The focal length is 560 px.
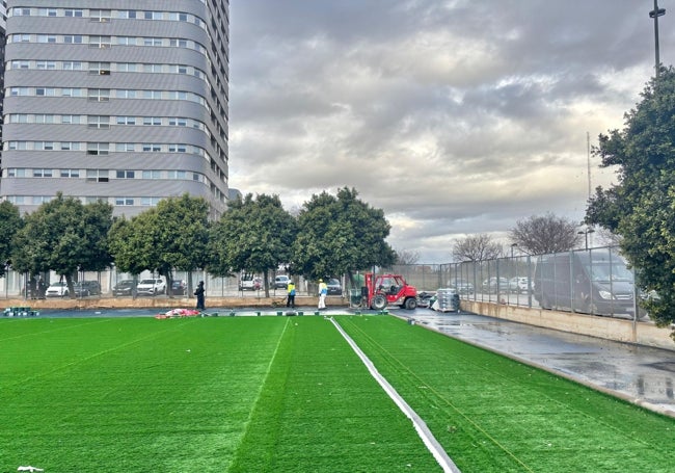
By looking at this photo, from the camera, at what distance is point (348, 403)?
7859 mm

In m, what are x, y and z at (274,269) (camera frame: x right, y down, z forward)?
(-4.15, 2.20, 37.03)

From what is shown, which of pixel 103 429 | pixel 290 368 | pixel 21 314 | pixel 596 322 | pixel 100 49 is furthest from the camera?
pixel 100 49

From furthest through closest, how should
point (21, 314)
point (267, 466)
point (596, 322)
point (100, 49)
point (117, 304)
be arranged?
point (100, 49) → point (117, 304) → point (21, 314) → point (596, 322) → point (267, 466)

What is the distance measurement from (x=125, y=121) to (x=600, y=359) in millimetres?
64515

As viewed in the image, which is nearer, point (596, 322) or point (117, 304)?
point (596, 322)

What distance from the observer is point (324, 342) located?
15.6 metres

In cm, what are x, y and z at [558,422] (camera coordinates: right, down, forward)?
(269, 227, 683)

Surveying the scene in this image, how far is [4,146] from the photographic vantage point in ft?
214

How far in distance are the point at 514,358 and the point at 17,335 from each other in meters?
16.0

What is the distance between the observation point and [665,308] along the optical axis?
9555 mm

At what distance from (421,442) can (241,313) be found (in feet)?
80.9

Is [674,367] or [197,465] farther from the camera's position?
[674,367]

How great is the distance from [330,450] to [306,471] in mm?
661

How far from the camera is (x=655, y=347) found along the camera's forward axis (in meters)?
13.9

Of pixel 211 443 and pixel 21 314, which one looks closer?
pixel 211 443

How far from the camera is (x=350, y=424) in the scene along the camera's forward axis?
6742 millimetres

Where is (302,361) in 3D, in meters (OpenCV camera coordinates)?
(-0.74, 2.67, 12.00)

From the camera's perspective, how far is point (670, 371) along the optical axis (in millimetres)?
10578

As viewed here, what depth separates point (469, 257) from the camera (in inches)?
3086

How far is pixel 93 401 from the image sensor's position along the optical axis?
810 cm

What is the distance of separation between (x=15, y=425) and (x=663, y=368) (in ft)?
36.4

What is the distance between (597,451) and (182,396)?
5699mm
